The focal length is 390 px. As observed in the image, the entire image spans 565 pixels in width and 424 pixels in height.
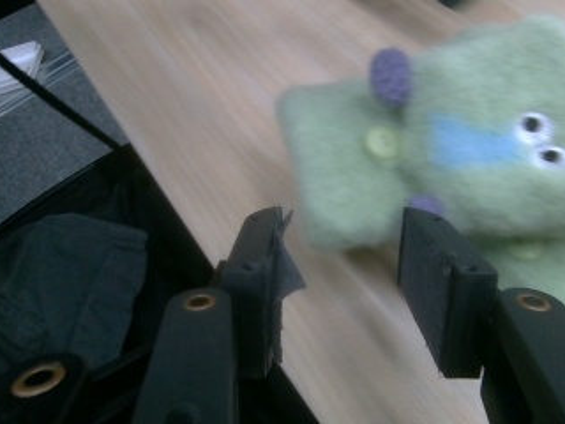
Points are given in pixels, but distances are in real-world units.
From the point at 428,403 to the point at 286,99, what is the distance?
0.112 m

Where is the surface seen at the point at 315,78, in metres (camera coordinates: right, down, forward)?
(0.016, -0.065, 0.187)

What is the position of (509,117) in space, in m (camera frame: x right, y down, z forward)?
(0.066, -0.028, 0.108)

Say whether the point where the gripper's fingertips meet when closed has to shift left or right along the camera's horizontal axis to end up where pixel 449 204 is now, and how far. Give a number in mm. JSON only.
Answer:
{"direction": "right", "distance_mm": 33}

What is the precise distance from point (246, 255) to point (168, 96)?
147mm

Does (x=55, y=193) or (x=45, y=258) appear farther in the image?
(x=55, y=193)

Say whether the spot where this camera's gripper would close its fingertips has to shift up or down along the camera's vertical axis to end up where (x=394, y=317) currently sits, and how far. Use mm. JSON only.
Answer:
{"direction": "down", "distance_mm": 32}

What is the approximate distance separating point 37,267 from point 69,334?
58 millimetres

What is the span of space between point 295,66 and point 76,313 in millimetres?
196

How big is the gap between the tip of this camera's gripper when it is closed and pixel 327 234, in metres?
0.008

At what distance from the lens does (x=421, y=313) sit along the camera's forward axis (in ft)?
0.270

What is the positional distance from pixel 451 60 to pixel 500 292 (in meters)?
0.076

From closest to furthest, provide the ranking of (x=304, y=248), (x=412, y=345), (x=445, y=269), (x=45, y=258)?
(x=445, y=269)
(x=412, y=345)
(x=304, y=248)
(x=45, y=258)

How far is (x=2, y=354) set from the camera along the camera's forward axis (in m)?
0.247

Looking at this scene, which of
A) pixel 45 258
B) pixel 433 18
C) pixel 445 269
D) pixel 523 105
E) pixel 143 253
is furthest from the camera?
pixel 45 258

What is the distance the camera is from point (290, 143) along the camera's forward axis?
126 mm

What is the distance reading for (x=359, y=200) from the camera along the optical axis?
0.388ft

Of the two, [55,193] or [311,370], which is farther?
[55,193]

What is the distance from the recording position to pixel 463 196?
0.350ft

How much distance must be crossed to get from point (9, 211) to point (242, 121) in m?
1.011

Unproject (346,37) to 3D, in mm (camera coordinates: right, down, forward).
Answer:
(33, -89, 194)

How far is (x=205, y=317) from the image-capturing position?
0.214 ft

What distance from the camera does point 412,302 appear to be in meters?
0.088

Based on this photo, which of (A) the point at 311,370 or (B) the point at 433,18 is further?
(B) the point at 433,18

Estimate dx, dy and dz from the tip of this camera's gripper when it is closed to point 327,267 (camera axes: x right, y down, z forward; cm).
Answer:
(0.2, 1.5, 3.7)

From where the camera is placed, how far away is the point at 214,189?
0.562 feet

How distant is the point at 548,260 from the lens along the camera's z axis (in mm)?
115
